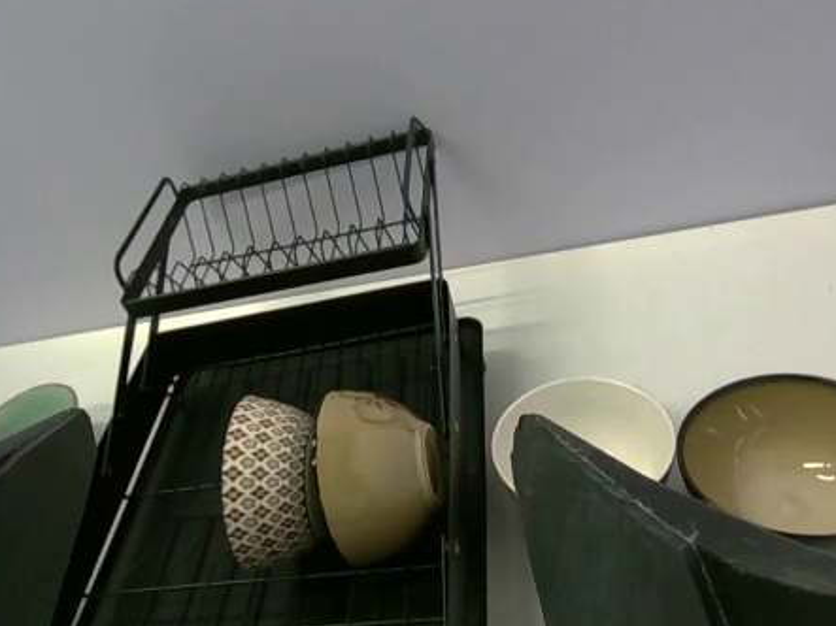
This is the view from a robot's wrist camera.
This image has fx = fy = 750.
[request] Facing the lens head-on, would the white bowl near (614, 415) be off to your left or right?
[reply] left
[request] Facing the lens head-on, would the tan dark-rimmed bowl near (793, 453) be off to your right or left?
[reply] left
